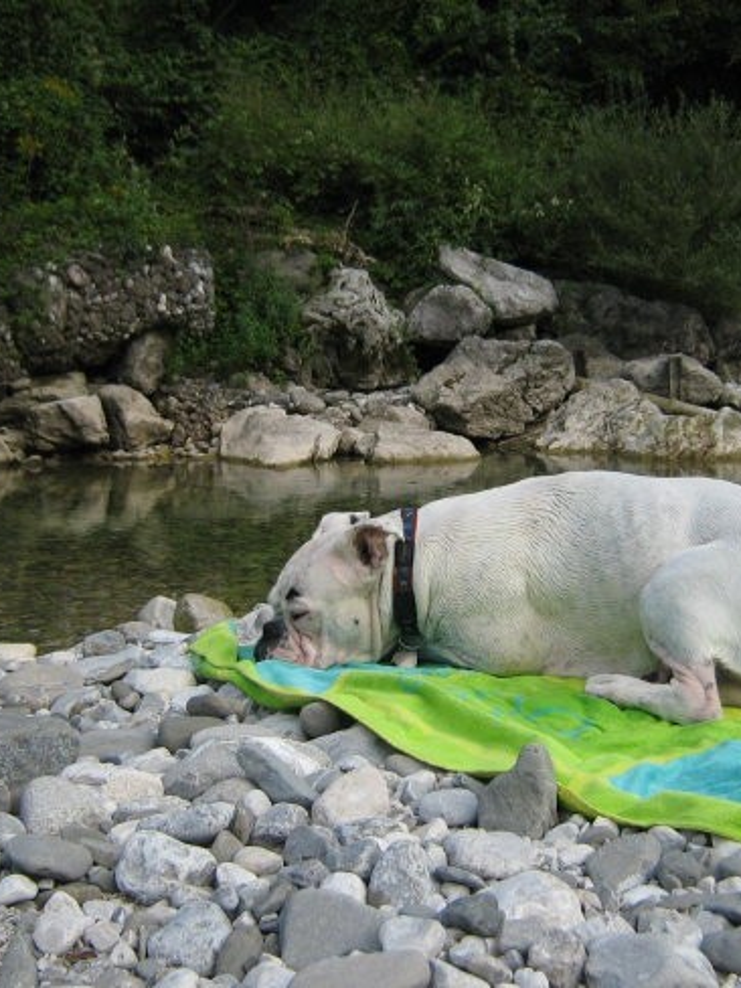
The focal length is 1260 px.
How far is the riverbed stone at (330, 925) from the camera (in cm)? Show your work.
Edges: (279, 928), (380, 928)
Physical size ≈ 24.3 cm
Size in pixels = 380 − 279 = 101 px
Depth = focal length × physical size / size in pixels = 1260 × 24.3 / 101 = 303.1 cm
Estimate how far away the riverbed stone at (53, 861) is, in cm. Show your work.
Edges: (2, 848), (92, 865)
Physical size ≈ 24.6 cm
Size in pixels = √((92 − 2)² + (865 − 848)²) = 92 px
Depth = focal length × physical size / size in pixels = 1260 × 24.6 / 92 = 336.9 cm
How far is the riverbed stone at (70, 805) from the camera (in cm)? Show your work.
Edges: (19, 812), (110, 812)
Physical size ≈ 27.3 cm
Size in pixels = 110 − 19 = 91 px
Depth = focal length × physical size / size in pixels = 1260 × 27.3 / 91 = 378.0 cm
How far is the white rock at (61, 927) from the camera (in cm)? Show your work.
Edges: (76, 899), (42, 953)
Physical size ≈ 15.6 cm
Size in pixels = √((76 − 42)² + (953 − 899)²) = 64 px
Depth = focal length × physical size / size in pixels = 1260 × 15.6 / 64 = 307.1 cm
